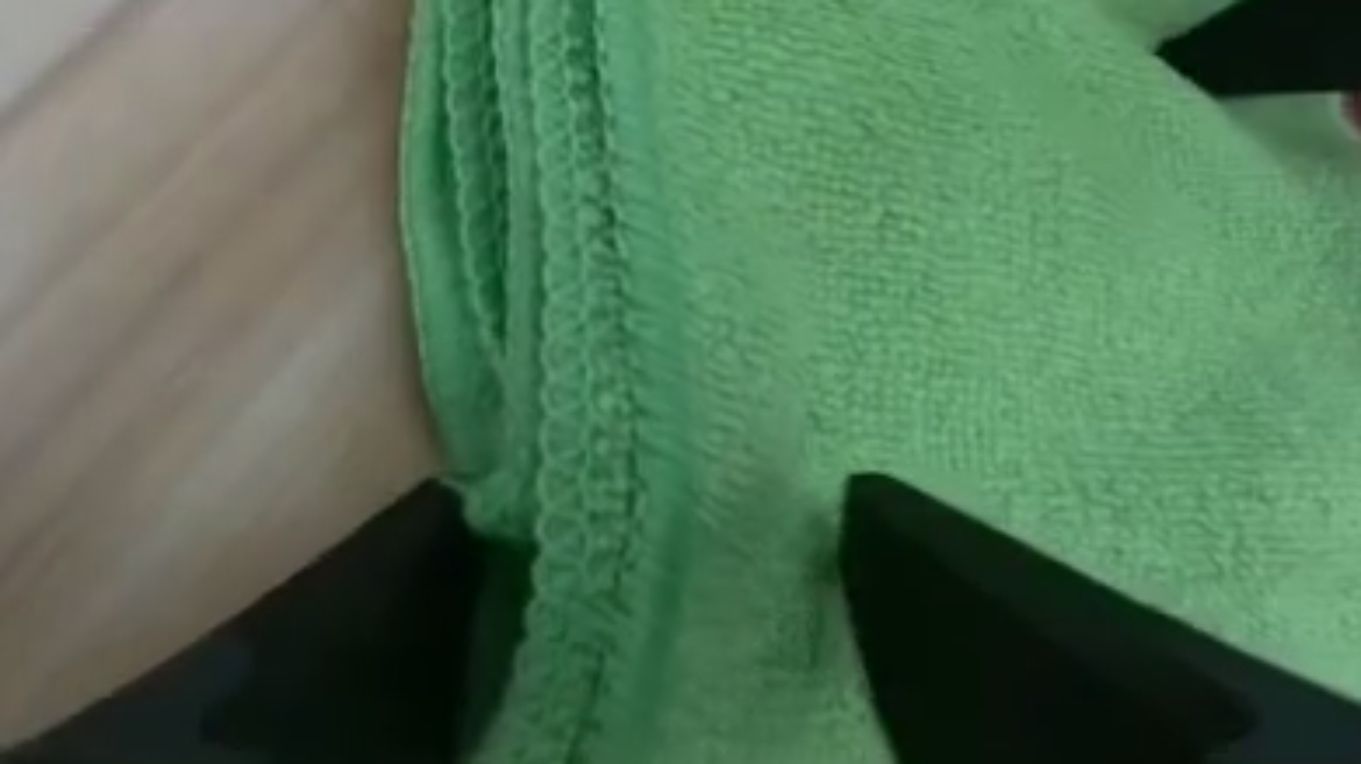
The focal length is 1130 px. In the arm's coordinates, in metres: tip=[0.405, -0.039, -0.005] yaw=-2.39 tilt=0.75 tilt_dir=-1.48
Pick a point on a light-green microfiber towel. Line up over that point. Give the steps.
Light-green microfiber towel: at (846, 221)
Going straight down, the gripper lands at: (645, 529)
Error right in the picture ≈ 0.017 m
Error up in the picture ≈ 0.030 m
Picture right, in the arm's axes = (cos(yaw), sin(yaw)) = (cos(-2.39), sin(-2.39)) = (-0.731, -0.683)
Picture up, in the arm's axes = (-sin(yaw), cos(yaw)) = (0.683, -0.731)
Move = error right × picture right + error up × picture up = 0.017 × (-0.731, -0.683) + 0.030 × (0.683, -0.731) = (0.008, -0.034) m
Target = tip + move = (0.405, -0.039) + (0.008, -0.034) = (0.413, -0.073) m
Length of the move = √(0.008² + (-0.034)²) = 0.035 m
Lined up already (within 0.02 m)? 0.035 ≥ 0.02, so no
